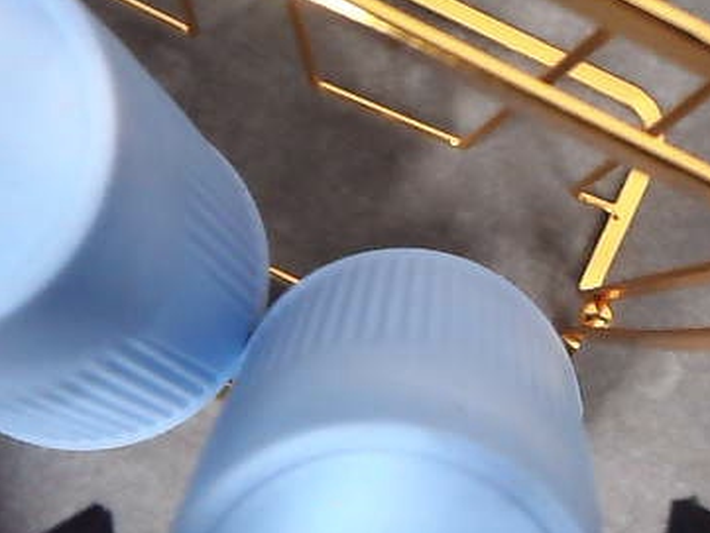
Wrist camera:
**Question:** how much further is point (160, 32) than point (630, 34) from the cam
I need it in cm. Return JSON.
**Answer:** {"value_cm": 15.3}

**Question:** how much further is point (596, 270) than point (703, 34) from the cam
I need it in cm. Return JSON.
**Answer:** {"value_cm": 14.8}

**Question:** Guess how far point (461, 347) is from the lens. I need it in cm. Return JSON.
**Answer:** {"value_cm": 11.7}

**Question:** Point (596, 270) to point (461, 347), how far in cm? Return JSON.
**Answer:** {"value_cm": 14.0}

**Question:** How far does point (113, 117) lie from the point of view of this shot in cm? Return JSON.
**Answer:** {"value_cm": 11.0}

**Question:** For this image, determine the depth of point (109, 168). I need it in cm. Return JSON.
**Answer:** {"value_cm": 10.9}

**Question:** how far away is point (160, 32) from point (109, 168)
I need it in cm. Return JSON.
**Answer:** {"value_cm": 15.6}

**Question:** distance from point (630, 34) to point (113, 117) in cm? Return JSON.
**Answer:** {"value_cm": 6.2}

